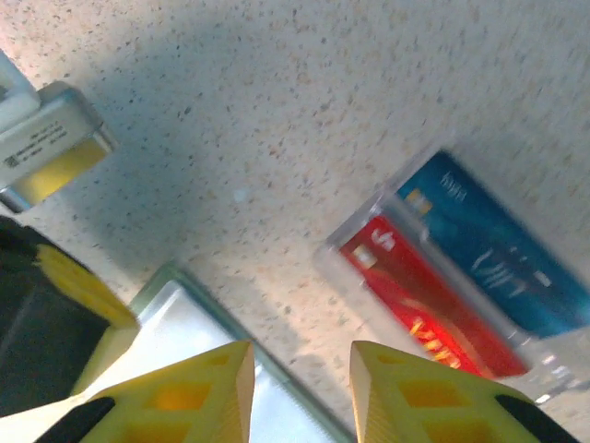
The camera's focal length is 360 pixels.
(1) Suppose the robot wants the dark blue credit card at [490, 245] dead centre in its view. Should it rotate the camera left or right?
A. right B. left
Solution: A
(2) If a curtain were drawn across the photo starting from the left edge, would the red card at [459, 341] be hidden before the centre is?
A. no B. yes
Solution: A
(3) If you guide a person sharing the camera's view toward the dark blue credit card at [490, 245] by clock directions, with 12 straight ahead, is it closer to 9 o'clock or 3 o'clock?
A. 9 o'clock B. 3 o'clock
Solution: B
